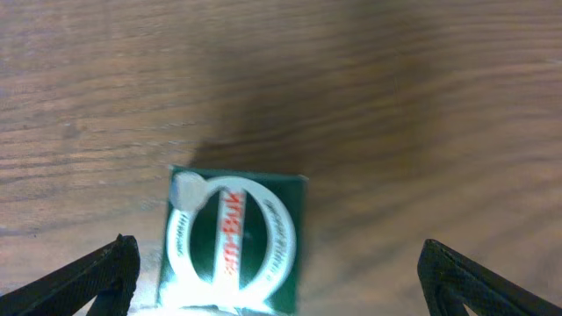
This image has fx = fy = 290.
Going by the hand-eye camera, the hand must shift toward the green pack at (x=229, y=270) down.
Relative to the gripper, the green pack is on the left.
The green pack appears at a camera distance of 12.3 cm.
